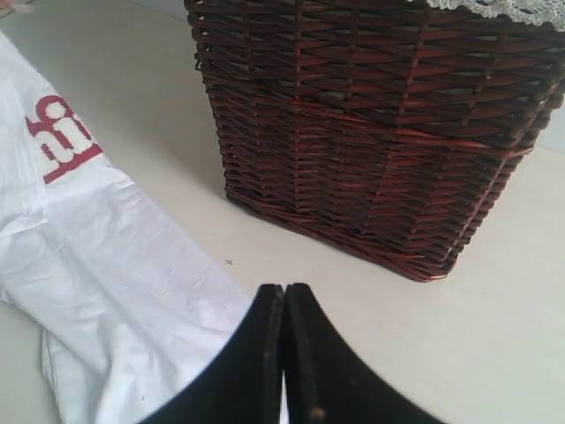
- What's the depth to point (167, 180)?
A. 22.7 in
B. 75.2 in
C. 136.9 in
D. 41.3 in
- A
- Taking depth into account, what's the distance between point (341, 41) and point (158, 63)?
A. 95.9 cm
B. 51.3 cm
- B
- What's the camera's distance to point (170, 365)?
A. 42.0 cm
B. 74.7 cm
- A
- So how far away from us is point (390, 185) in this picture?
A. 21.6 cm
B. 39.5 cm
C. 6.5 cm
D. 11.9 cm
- B
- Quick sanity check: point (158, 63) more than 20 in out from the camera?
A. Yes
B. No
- A
